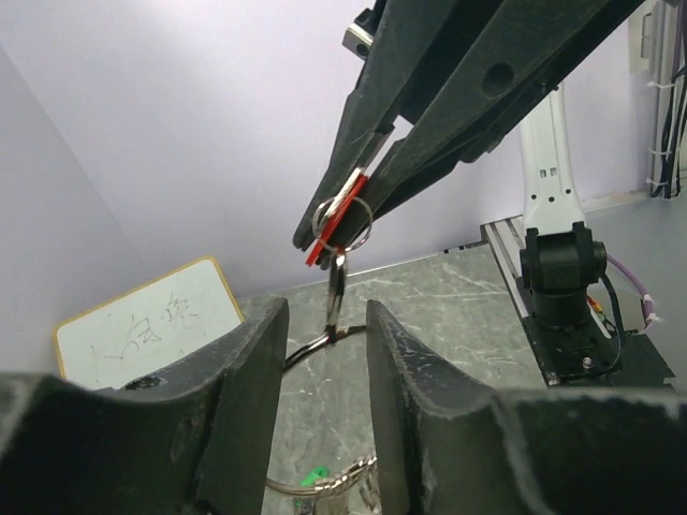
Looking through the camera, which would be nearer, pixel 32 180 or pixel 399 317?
pixel 399 317

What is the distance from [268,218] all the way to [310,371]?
1.123ft

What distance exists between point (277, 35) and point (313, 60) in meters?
0.068

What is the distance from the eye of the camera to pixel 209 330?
691 mm

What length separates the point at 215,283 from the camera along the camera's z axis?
0.754 meters

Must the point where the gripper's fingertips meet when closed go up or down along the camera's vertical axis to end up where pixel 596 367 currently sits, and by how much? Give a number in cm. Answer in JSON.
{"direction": "down", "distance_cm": 10.0}

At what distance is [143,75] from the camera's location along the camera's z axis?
0.715m

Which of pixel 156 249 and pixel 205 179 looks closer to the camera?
pixel 205 179

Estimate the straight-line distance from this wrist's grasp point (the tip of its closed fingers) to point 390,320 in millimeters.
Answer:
31

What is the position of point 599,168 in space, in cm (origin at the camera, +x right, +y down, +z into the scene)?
(45.1, -16.1, 73.1)

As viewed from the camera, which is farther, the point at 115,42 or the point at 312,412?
the point at 115,42

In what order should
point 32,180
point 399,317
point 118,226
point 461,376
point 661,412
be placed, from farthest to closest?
point 118,226 → point 32,180 → point 399,317 → point 461,376 → point 661,412

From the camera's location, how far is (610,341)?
49.3cm

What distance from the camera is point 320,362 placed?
64.2cm

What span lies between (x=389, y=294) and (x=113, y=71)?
2.004 ft

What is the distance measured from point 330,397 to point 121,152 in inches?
23.73

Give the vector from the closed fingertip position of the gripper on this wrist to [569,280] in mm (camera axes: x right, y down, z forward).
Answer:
(251, 4, 315)

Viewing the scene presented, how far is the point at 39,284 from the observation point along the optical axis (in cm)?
69.7

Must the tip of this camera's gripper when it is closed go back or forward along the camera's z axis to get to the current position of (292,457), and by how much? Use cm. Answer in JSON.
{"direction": "forward", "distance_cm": 36.5}

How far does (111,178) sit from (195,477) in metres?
0.895

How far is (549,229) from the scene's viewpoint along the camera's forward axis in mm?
457

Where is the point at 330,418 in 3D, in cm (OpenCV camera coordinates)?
(-1.6, 20.6, 54.6)

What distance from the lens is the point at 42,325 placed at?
0.691 metres

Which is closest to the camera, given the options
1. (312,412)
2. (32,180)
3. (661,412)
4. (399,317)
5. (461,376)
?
(661,412)

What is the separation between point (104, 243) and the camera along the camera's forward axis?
0.838 m

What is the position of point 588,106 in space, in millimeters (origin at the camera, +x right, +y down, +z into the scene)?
(402, -251, 679)

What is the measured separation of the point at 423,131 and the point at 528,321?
509 mm
